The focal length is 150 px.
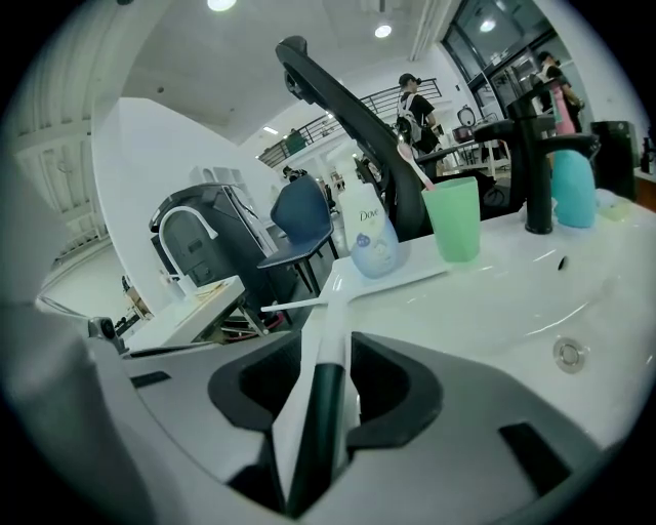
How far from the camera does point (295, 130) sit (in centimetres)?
432.2

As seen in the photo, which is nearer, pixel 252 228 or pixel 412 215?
pixel 412 215

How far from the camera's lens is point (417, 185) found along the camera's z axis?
0.267 metres

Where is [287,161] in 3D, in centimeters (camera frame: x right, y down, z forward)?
(-135.6, -335.6, 474.4)

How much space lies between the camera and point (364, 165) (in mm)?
410

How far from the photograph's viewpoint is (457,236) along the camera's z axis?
14.5cm

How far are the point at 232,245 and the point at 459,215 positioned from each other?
3.298 feet

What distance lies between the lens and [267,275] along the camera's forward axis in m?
0.869

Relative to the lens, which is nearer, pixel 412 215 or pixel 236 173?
pixel 412 215

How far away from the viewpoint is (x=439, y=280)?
0.151m

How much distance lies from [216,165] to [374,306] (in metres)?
3.196

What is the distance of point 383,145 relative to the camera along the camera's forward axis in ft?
0.855

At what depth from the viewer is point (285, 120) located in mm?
4182

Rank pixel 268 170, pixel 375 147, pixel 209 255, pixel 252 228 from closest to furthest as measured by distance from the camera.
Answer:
pixel 375 147 < pixel 209 255 < pixel 252 228 < pixel 268 170

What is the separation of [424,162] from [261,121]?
604.1 cm

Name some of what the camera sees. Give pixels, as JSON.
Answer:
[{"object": "dark handle", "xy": [321, 395]}]

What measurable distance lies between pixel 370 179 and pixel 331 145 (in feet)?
17.187

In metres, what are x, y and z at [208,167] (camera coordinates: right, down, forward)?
(-1.746, -1.348, 1.761)
